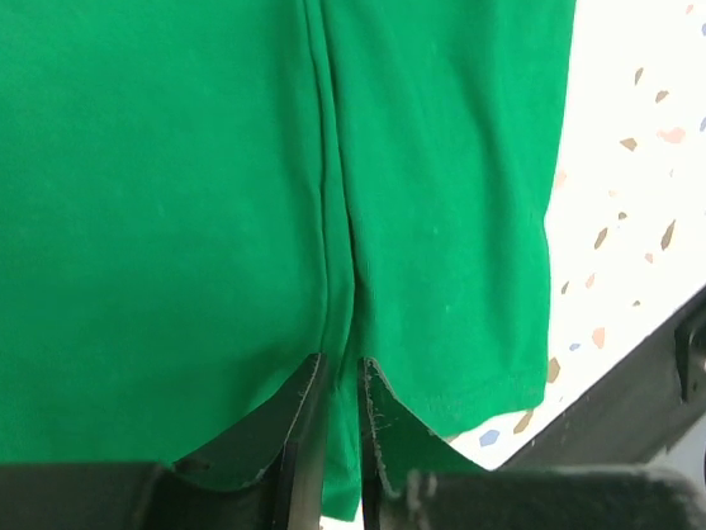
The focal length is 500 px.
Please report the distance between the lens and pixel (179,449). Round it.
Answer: 15 cm.
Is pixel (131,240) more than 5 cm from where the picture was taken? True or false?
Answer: True.
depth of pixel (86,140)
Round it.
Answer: 12 cm.
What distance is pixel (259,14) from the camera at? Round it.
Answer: 13 cm.
